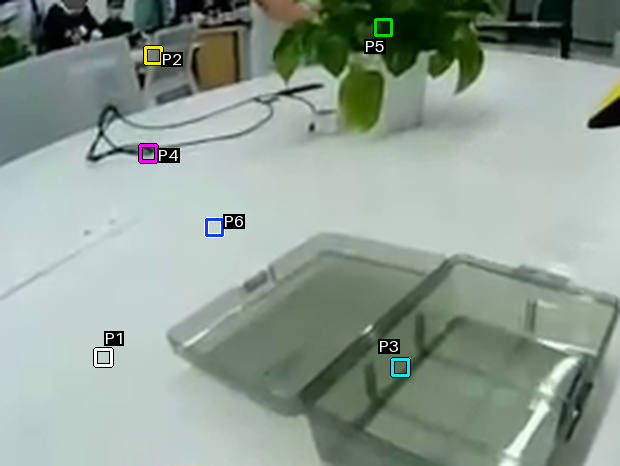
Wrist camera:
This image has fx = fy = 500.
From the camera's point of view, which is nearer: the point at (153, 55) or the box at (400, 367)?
Of the point at (153, 55) and the box at (400, 367), the lower depth value goes to the box at (400, 367).

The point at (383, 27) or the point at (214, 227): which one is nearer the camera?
Between the point at (383, 27) and the point at (214, 227), the one that comes first in depth is the point at (214, 227).

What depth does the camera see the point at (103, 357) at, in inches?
The point at (103, 357) appears at a camera distance of 13.4 inches.

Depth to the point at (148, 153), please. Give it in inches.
Measured from the camera, the point at (148, 153) is 31.4 inches away.

